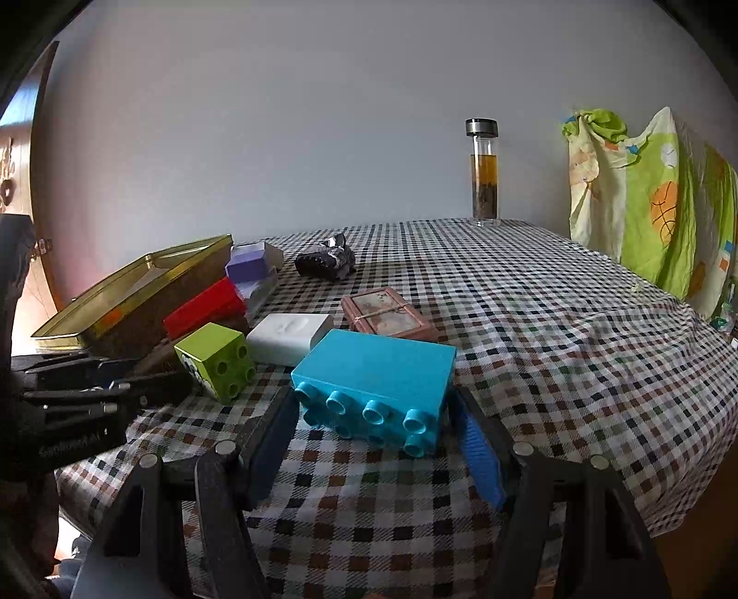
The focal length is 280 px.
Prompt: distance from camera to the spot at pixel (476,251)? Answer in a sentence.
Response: In camera coordinates, the spot at pixel (476,251) has a depth of 13.7 inches.

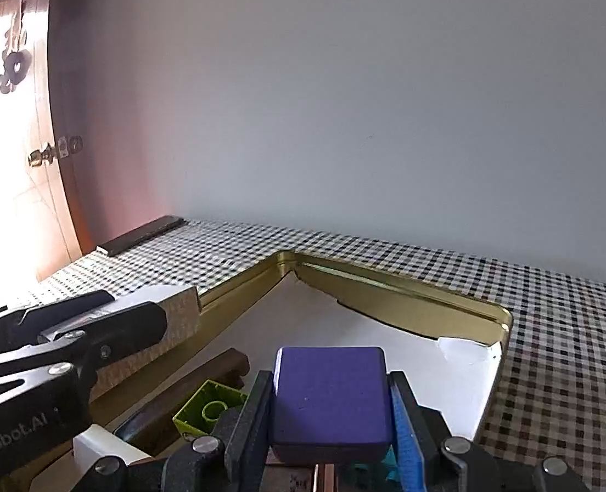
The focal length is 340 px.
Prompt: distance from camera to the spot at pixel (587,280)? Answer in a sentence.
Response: In camera coordinates, the spot at pixel (587,280) has a depth of 11.5 inches.

